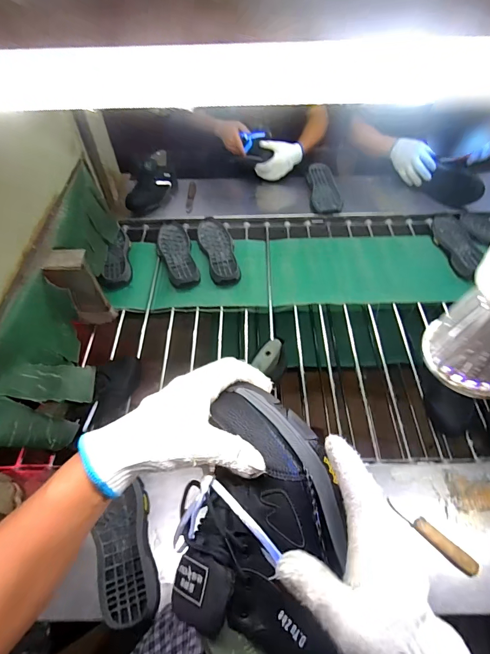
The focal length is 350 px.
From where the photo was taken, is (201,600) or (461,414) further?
(461,414)

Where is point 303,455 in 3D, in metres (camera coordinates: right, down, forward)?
(0.052, 0.115, 0.315)

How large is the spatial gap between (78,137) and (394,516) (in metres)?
1.20

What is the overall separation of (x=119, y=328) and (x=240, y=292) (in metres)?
0.35

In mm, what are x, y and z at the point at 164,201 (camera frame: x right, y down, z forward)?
(-289, -449, 1262)

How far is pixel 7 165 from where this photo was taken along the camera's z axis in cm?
71.3

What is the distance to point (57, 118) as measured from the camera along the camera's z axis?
0.87 m

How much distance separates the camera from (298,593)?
0.806ft

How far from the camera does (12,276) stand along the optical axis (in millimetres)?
707

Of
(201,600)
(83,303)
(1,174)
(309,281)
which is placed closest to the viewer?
(201,600)

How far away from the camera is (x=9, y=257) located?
699 mm

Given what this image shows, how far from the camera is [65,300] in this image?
85.0 centimetres

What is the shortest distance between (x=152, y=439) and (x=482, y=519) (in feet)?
2.18

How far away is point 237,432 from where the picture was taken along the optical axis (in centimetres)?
31.3

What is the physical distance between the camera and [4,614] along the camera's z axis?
259mm

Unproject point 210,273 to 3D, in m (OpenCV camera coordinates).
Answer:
(-0.105, -0.162, 1.063)

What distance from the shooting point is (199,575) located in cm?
28.5

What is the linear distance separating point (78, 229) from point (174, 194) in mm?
438

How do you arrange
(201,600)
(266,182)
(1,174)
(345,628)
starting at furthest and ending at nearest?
1. (266,182)
2. (1,174)
3. (201,600)
4. (345,628)

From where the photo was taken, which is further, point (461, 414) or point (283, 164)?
point (283, 164)

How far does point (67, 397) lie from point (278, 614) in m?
0.57

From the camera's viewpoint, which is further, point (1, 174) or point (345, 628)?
point (1, 174)

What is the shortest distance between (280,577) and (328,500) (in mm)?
89
